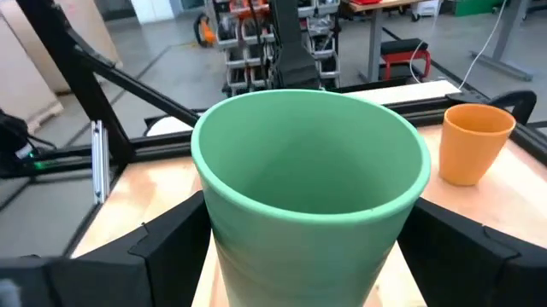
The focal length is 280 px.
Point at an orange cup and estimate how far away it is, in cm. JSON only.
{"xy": [477, 124], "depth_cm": 38.9}
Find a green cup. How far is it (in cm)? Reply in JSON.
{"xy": [312, 158], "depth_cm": 13.2}
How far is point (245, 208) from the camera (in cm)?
6.4
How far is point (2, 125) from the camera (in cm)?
54.2
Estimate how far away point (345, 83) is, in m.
2.519
